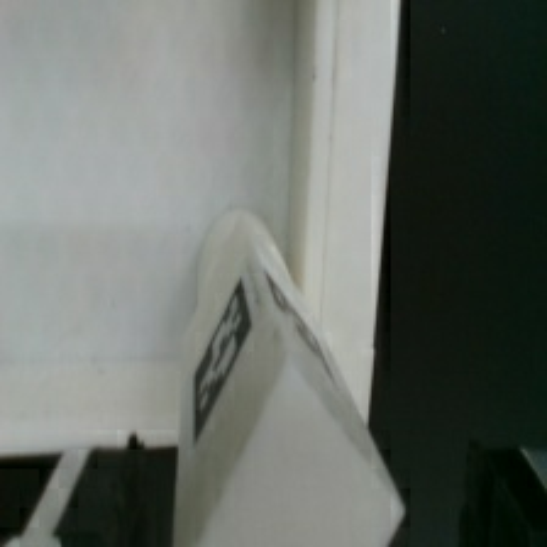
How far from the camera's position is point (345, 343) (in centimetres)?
13.8

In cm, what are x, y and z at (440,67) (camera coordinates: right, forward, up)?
(6.7, 15.9, 4.7)

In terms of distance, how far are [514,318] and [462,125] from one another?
2.51 inches

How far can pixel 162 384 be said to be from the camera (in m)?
0.138

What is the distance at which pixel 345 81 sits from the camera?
4.85 inches

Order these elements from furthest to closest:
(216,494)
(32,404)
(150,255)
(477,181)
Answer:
(477,181) > (150,255) > (32,404) > (216,494)

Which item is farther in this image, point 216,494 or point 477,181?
point 477,181

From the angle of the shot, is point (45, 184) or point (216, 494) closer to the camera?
point (216, 494)

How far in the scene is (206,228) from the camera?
0.146 meters

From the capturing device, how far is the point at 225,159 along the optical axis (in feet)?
0.473

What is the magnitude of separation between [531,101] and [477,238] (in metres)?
0.040

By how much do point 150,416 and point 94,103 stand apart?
6.3 cm

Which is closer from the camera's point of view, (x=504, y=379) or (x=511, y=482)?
(x=511, y=482)

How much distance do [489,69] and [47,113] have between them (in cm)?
17.1

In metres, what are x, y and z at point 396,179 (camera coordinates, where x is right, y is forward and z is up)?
(0.050, 0.162, 0.021)

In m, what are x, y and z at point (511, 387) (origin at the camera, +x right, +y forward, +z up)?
(0.117, 0.194, -0.033)

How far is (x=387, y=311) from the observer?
6.74 inches

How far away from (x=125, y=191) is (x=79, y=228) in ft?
0.058

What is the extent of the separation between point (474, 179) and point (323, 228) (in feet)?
0.274

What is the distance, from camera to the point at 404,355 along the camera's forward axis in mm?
177

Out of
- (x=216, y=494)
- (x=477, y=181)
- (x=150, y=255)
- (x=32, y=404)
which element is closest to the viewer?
(x=216, y=494)

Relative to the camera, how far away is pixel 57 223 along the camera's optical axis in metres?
0.136

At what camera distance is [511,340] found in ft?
0.620
